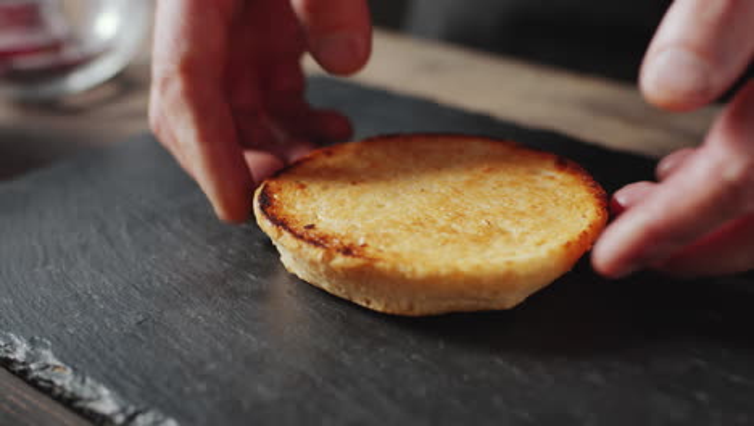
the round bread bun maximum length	3.9 inches
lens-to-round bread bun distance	12.6 inches
